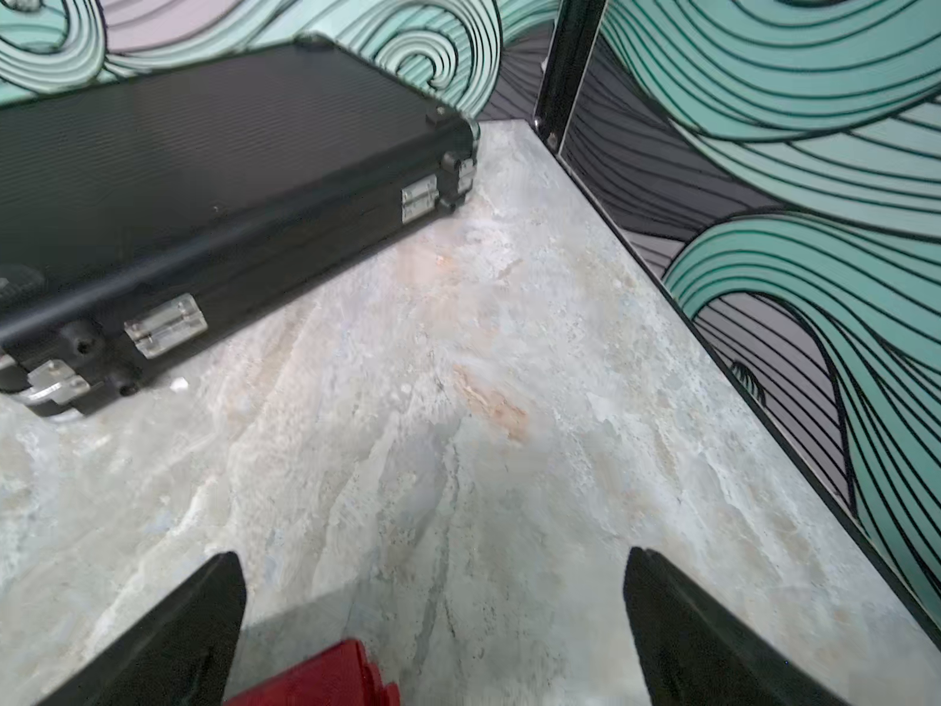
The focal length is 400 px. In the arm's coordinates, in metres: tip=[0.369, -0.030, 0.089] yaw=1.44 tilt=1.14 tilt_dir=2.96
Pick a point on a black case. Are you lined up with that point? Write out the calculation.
Black case: pixel (187, 184)
Where the gripper would land if it went straight down: (409, 621)
Gap right in the picture ≈ -0.133 m
Gap up in the picture ≈ 0.185 m
Picture right, in the arm's axes = (cos(yaw), sin(yaw)) = (cos(1.44), sin(1.44)) = (0.130, 0.991)
Picture up, in the arm's axes = (-sin(yaw), cos(yaw)) = (-0.991, 0.130)
Move = gap right × picture right + gap up × picture up = -0.133 × (0.130, 0.991) + 0.185 × (-0.991, 0.130) = (-0.201, -0.108) m
Target = tip + move = (0.369, -0.030) + (-0.201, -0.108) = (0.168, -0.138) m
Length of the move = √((-0.201)² + (-0.108)²) = 0.228 m
Lined up (within 0.02 m)? 0.228 ≥ 0.02, so no
